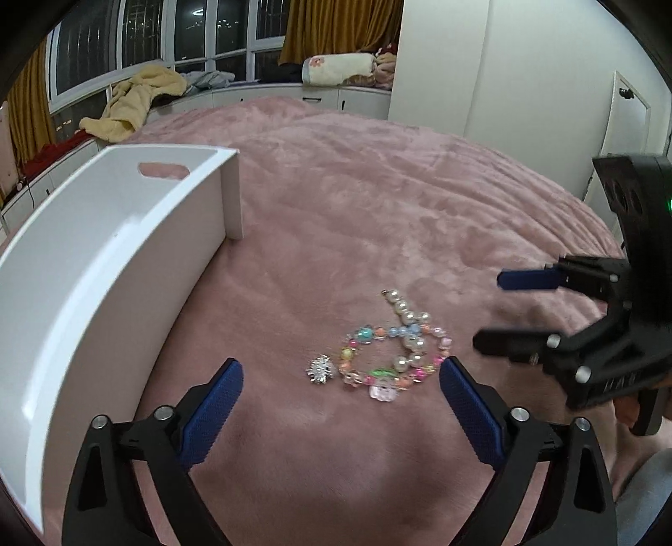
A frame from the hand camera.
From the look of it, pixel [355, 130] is 52.7 centimeters from the camera.
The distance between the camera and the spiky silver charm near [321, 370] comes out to 17.0 centimeters.
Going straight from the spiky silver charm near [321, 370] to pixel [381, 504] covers 10.2 centimeters.
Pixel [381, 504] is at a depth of 11.6 centimeters.
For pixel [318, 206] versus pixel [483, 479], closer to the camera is pixel [483, 479].
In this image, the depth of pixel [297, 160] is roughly 36.7 centimeters.
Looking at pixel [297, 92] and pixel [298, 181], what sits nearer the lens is pixel [298, 181].
